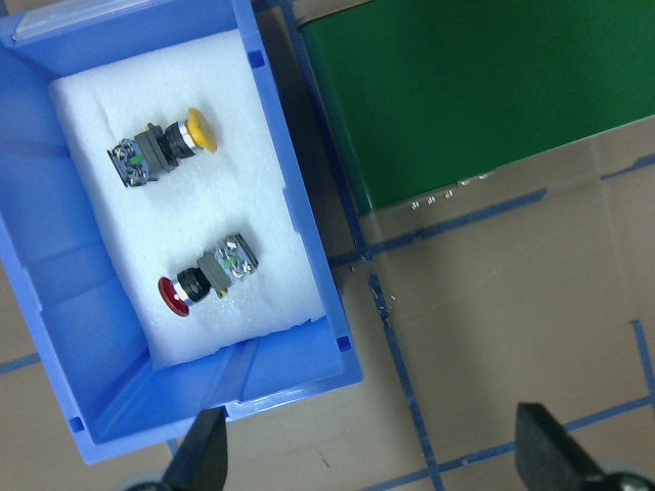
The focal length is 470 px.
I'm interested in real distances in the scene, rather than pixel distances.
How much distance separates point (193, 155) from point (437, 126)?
20.3cm

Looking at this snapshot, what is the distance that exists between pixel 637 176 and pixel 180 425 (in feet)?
1.49

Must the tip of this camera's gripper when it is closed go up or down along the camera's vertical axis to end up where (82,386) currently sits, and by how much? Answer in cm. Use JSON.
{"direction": "down", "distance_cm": 4.0}

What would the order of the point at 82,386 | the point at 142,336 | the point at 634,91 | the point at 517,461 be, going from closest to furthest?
1. the point at 517,461
2. the point at 82,386
3. the point at 634,91
4. the point at 142,336

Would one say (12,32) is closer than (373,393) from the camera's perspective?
Yes

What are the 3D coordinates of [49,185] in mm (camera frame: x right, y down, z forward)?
(-215, -47, 364)

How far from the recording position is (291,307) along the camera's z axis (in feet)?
1.39

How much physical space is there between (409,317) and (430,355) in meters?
0.04

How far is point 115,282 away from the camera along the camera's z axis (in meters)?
0.41

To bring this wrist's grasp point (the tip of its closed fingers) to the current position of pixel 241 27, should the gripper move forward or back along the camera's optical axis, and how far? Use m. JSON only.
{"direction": "forward", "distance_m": 0.134}

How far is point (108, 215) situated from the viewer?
40.7 centimetres

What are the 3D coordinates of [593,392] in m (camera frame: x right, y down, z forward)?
(0.266, 0.147, 0.479)

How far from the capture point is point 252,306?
422 mm

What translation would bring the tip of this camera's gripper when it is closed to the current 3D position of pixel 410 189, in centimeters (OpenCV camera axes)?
(5.0, -10.2, 21.0)

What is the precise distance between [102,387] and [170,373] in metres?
0.06

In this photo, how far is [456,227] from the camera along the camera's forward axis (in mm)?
451

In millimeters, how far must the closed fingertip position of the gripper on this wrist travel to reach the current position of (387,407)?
331

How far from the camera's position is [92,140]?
40.0 cm

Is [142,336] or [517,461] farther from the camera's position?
[142,336]

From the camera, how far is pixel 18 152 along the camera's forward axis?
33.9 centimetres

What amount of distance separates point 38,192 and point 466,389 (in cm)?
41.3

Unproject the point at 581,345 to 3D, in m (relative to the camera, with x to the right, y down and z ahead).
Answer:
(0.250, 0.097, 0.472)

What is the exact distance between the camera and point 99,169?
1.321ft

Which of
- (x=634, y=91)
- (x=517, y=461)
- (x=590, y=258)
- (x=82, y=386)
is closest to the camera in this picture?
(x=517, y=461)

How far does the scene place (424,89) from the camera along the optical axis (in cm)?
36.2

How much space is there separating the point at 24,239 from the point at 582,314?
19.06 inches

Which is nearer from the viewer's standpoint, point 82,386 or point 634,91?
point 82,386
